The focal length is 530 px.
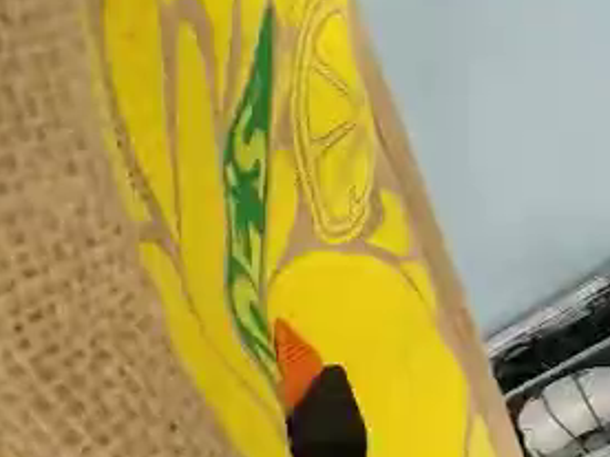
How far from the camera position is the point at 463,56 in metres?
1.134

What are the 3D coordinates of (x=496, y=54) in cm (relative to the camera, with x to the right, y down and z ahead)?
(38.0, -34.8, 112.1)

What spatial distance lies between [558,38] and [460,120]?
0.227 m

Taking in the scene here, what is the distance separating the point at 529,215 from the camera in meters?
1.167

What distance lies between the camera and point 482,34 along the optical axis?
111.8 centimetres

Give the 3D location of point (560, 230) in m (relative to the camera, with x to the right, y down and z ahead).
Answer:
(0.532, 0.008, 1.161)

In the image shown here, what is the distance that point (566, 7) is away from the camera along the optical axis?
107.9 centimetres

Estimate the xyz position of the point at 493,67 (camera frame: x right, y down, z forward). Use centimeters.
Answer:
(37.8, -32.4, 112.6)

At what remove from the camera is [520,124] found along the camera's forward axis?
1.135 metres

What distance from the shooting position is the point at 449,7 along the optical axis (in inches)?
44.16

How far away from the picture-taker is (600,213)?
1.138m

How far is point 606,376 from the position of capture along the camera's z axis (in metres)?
0.805

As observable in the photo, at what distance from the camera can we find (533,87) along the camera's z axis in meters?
1.117
